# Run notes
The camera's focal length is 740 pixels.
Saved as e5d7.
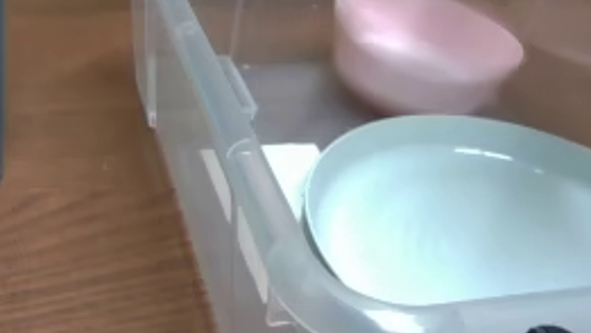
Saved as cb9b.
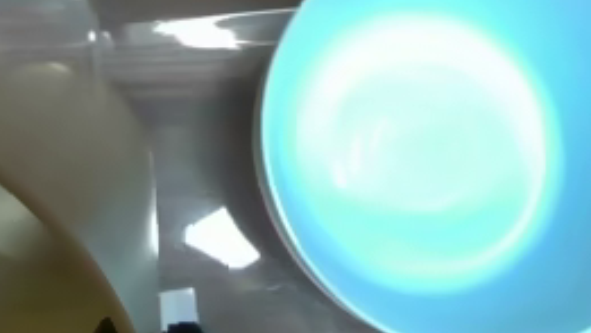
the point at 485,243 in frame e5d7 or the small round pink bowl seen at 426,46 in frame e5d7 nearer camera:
The point at 485,243 in frame e5d7.
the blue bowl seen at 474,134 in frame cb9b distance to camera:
250 millimeters.
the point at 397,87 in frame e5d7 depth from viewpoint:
432 millimeters.
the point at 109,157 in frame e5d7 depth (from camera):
418 millimeters.
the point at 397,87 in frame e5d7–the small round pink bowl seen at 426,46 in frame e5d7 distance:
33 millimeters.
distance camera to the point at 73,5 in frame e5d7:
578 millimeters.
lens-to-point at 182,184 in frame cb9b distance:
265 millimeters.
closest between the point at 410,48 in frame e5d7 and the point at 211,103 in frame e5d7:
The point at 211,103 in frame e5d7.
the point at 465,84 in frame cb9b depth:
249 millimeters.
